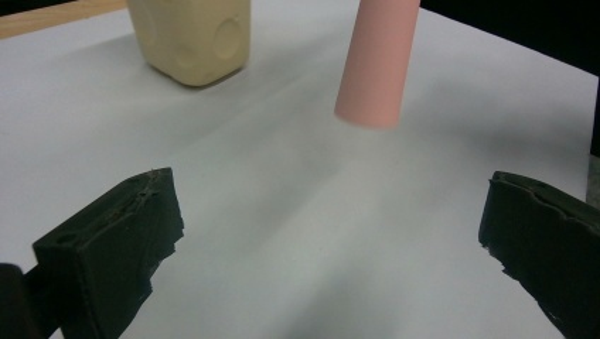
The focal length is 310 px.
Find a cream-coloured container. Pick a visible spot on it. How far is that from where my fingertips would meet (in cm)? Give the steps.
Where the fingertips would meet: pixel (326, 190), depth: about 11.4 cm
Cream-coloured container: pixel (191, 38), depth: about 24.0 cm
Forward = object depth - fingertip depth = 24.0 - 11.4 = 12.6 cm
Right of the fingertips: about -9.5 cm
Down from the fingertips: about -11.0 cm
Total distance = sqrt(forward^2 + right^2 + down^2) = sqrt(12.6^2 + (-9.5)^2 + (-11.0)^2) = 19.2 cm
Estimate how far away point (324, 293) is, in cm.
17.4
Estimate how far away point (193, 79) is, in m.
0.268
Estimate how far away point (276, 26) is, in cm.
38.7
